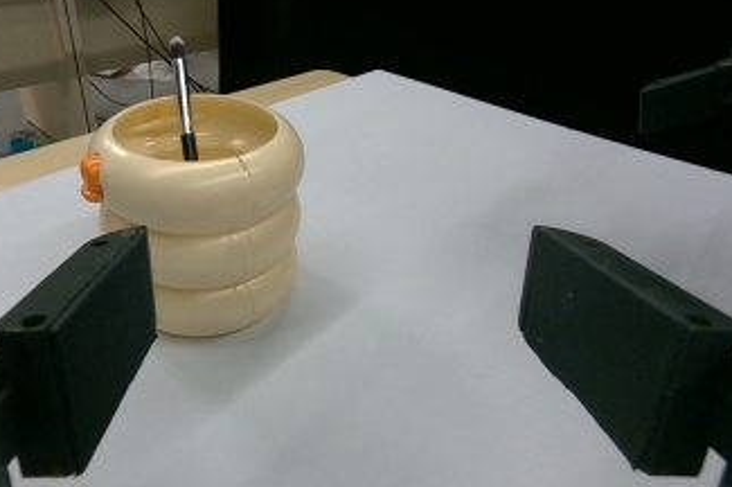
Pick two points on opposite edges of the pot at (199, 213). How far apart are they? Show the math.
True span: about 12.8 cm
Edges: (154, 101), (272, 311)
Apparent span = sqrt((272 - 154)^2 + (311 - 101)^2) = 241 px
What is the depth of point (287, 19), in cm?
129.7
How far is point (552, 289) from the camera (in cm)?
9.0
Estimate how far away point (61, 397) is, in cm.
6.6
